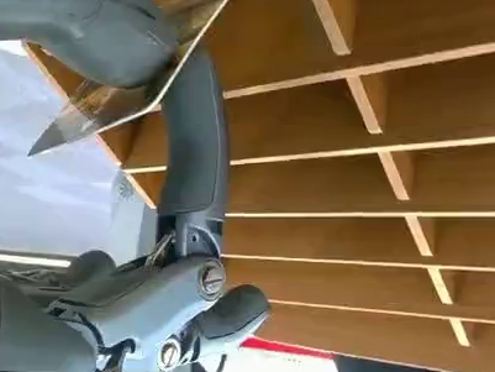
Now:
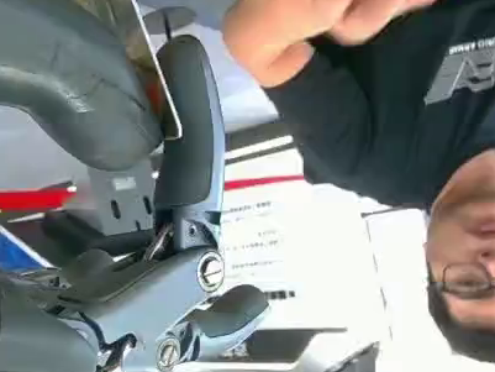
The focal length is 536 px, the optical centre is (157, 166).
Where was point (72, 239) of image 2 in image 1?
hidden
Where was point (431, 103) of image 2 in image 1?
out of view
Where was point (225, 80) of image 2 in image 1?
hidden
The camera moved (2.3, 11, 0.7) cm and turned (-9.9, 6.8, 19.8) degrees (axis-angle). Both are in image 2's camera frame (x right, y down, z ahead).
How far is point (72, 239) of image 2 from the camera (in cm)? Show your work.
Same point in image 1: hidden, so can't triangulate
Depth ~ 126.9 cm
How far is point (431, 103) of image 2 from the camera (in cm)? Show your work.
Same point in image 1: out of view, so can't triangulate
Depth ~ 76.1 cm
